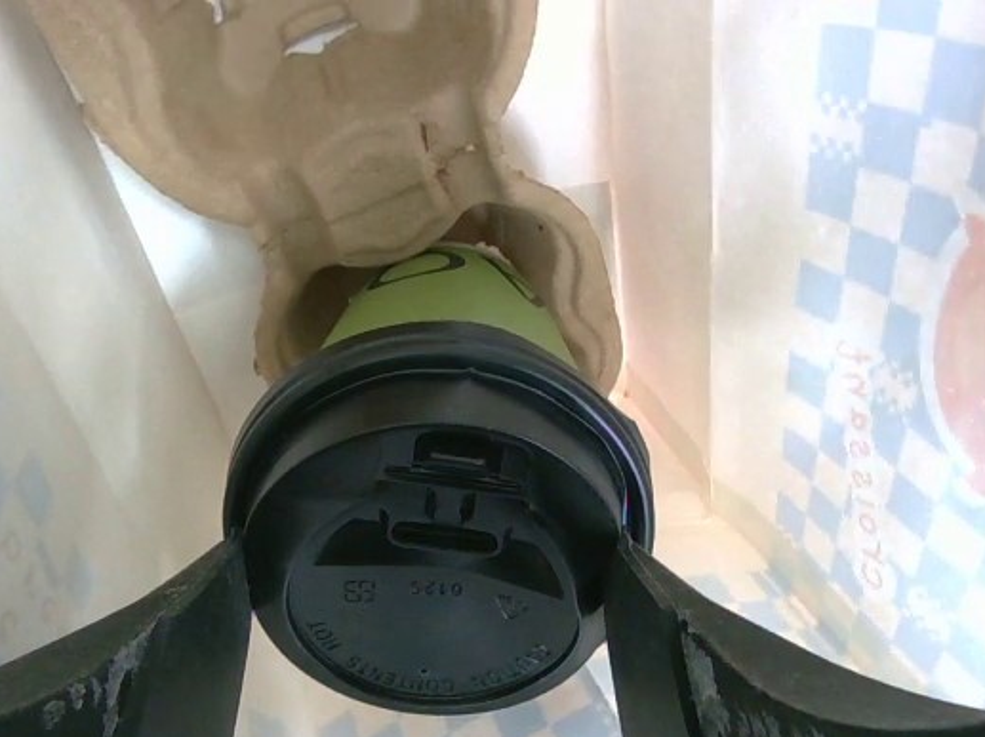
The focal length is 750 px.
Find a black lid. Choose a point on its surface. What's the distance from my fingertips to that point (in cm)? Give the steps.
Where the fingertips would meet: at (429, 560), depth: about 14.9 cm
Black lid: at (437, 486), depth: about 12.5 cm
Forward = object depth - fingertip depth = 12.5 - 14.9 = -2.4 cm
Right of the fingertips: about 0.2 cm
Down from the fingertips: about -1.5 cm
Distance = sqrt(forward^2 + right^2 + down^2) = sqrt((-2.4)^2 + 0.2^2 + (-1.5)^2) = 2.8 cm
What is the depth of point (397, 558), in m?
0.132
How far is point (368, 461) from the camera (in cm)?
12.6
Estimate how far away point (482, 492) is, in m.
0.126
